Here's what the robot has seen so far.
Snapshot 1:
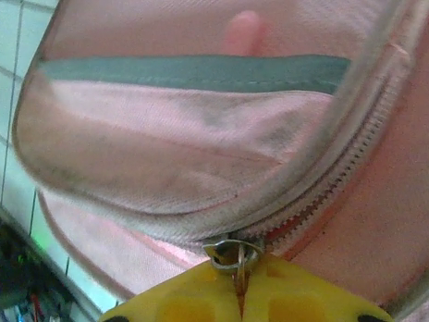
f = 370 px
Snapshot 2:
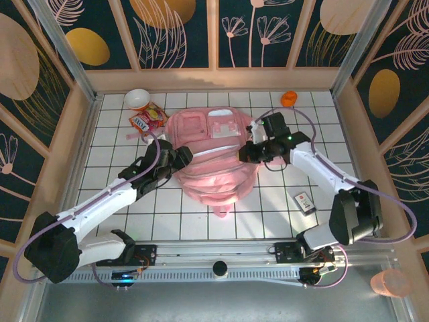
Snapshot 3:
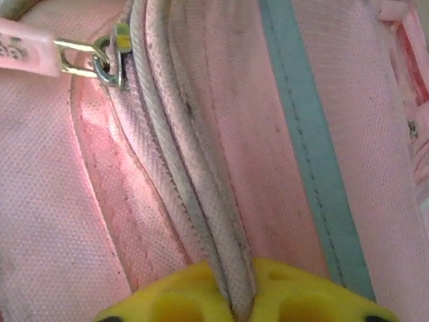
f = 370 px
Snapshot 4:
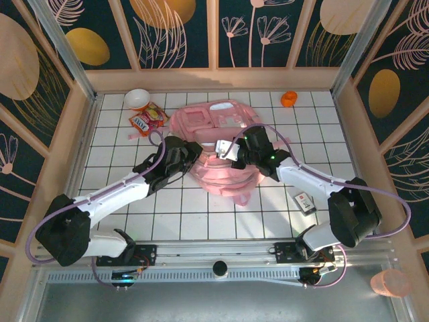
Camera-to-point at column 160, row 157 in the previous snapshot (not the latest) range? about 7.9cm
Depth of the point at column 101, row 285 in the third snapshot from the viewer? about 8.7cm
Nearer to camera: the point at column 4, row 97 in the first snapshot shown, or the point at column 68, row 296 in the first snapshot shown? the point at column 68, row 296 in the first snapshot shown
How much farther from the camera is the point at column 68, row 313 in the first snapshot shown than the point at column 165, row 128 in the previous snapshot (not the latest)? 37.9cm
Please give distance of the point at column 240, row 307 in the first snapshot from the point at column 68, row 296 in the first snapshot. about 44.5cm
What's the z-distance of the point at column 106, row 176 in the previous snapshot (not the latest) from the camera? about 9.0cm
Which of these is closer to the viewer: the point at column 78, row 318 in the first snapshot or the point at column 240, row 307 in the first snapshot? the point at column 240, row 307 in the first snapshot
